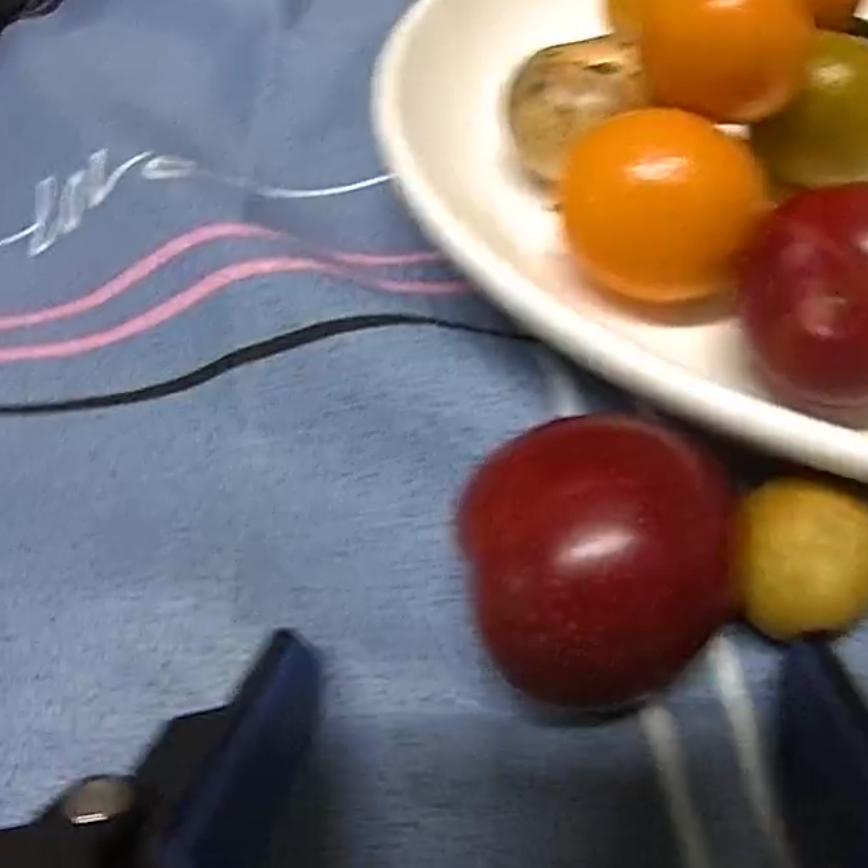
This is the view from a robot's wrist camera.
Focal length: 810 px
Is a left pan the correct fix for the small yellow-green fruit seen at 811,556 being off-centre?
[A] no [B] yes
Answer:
A
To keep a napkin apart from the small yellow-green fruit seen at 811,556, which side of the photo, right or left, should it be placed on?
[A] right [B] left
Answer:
B
